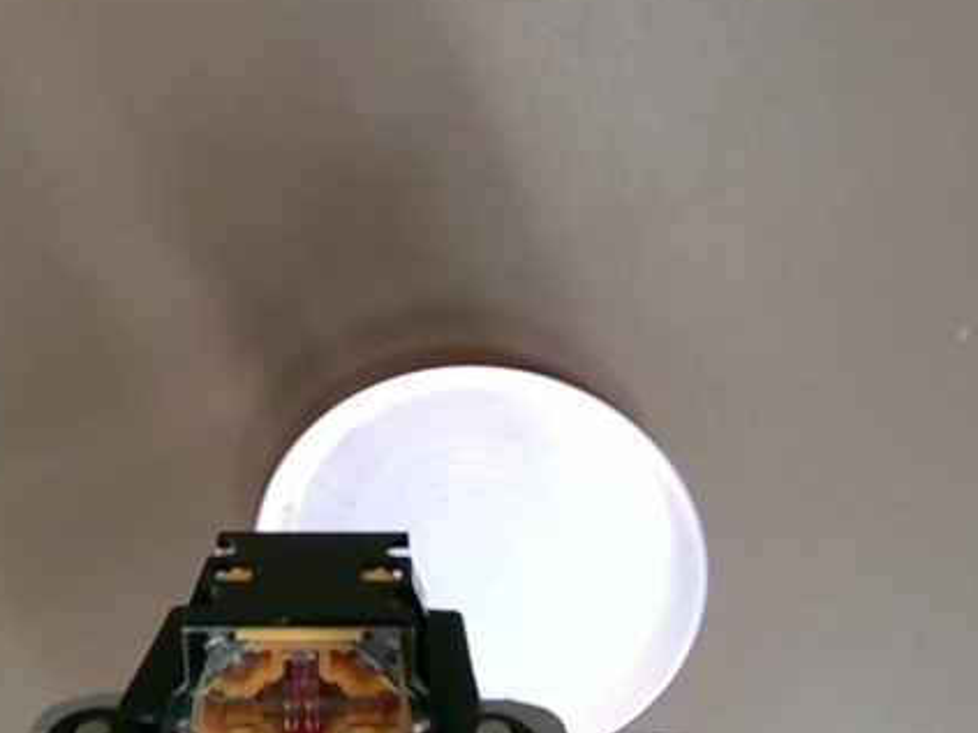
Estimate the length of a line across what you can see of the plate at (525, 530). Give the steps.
True size: about 17.4 cm
Opposite edges: (344, 401), (688, 652)
Apparent size = sqrt((688 - 344)^2 + (652 - 401)^2) = 426 px
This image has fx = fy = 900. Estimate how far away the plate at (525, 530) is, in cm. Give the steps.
Depth = focal length * true size / apparent size = 900 * 17.4 / 426 = 36.8 cm
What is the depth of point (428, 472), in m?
0.370
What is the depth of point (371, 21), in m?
0.329
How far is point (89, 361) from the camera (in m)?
0.382
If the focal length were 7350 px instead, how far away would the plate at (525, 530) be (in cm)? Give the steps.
Depth = focal length * true size / apparent size = 7350 * 17.4 / 426 = 300.2 cm
